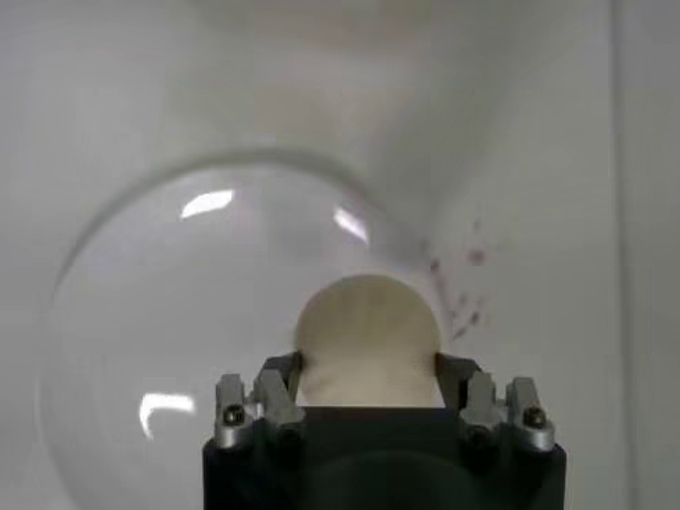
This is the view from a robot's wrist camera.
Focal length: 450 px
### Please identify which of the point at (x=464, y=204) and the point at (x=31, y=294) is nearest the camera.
The point at (x=31, y=294) is closest.

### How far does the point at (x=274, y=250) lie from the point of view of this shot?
Maybe 38.9cm.

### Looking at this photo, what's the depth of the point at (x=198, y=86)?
About 39.2cm from the camera.

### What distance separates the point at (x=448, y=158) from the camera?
Roughly 42.1cm from the viewpoint.

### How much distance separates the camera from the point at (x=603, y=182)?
Somewhere near 44.2cm.

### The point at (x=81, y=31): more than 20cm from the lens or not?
Yes

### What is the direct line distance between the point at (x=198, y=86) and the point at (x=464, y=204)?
Estimated: 25.9cm.

